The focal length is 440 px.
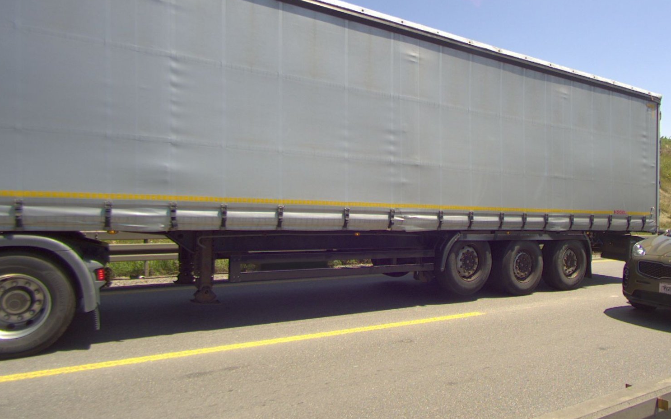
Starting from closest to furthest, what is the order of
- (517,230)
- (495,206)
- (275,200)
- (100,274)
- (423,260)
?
(100,274), (275,200), (495,206), (517,230), (423,260)

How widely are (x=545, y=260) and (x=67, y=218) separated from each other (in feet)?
24.1

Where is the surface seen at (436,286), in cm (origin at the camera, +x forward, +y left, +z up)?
(805, -188, -136)

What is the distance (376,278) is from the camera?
8874 mm

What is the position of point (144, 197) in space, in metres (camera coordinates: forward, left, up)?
(4.94, 2.02, 0.12)

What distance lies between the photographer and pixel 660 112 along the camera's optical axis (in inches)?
362

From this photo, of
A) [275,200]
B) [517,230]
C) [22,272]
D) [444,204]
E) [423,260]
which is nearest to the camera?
[22,272]

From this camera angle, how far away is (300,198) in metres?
5.65

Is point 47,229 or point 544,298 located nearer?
point 47,229

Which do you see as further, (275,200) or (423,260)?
(423,260)

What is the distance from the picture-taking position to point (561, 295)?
7.21m

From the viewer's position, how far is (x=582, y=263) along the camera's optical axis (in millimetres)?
8414

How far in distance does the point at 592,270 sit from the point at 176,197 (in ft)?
25.8

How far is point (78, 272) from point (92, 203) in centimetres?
67

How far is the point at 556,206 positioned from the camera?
790 centimetres

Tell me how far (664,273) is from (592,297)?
1126 millimetres

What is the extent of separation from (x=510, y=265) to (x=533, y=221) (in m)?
0.86

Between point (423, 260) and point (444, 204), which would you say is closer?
point (444, 204)

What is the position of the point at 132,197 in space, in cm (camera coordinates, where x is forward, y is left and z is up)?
(485, 210, 12)

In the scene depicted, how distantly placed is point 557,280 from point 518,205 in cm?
249

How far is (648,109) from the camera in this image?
9396mm

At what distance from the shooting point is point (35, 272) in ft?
14.6

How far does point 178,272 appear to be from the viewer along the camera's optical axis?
17.1 feet
